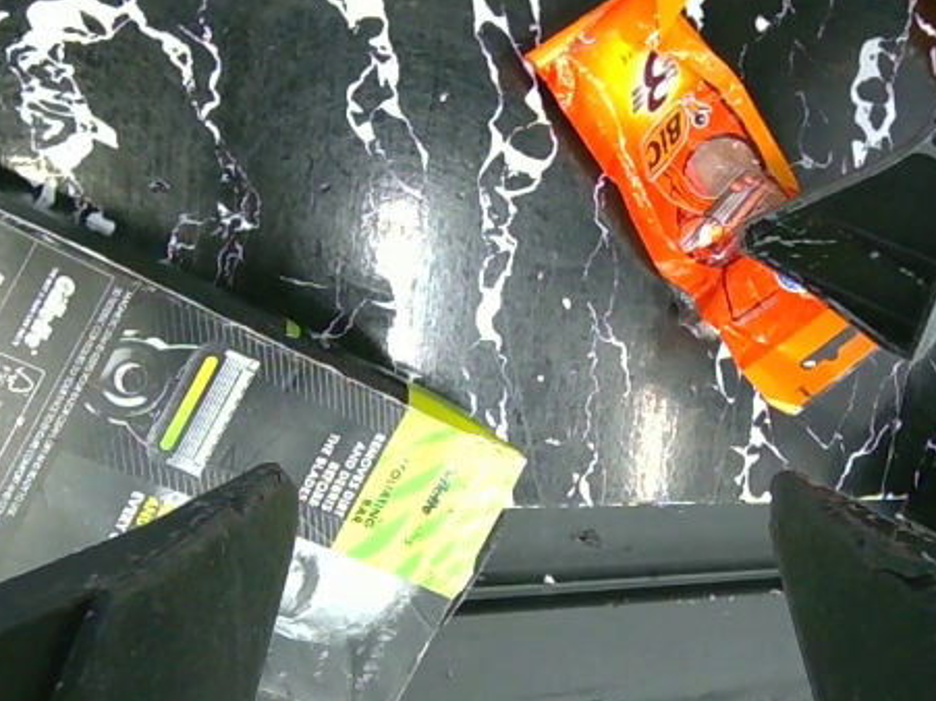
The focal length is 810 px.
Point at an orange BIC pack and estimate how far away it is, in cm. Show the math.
Location: (667, 121)
Opposite edges: (603, 4), (834, 380)
Apparent span = √((834 − 603)² + (380 − 4)²) = 441 px
Actual span ≈ 16.0 cm
Depth = focal length × actual span ÷ apparent span = 810 × 16.0 ÷ 441 = 29.4 cm
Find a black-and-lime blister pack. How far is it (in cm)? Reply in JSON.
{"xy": [73, 390], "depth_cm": 20.2}
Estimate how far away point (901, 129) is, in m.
0.347
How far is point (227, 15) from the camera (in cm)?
24.3
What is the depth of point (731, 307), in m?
0.305
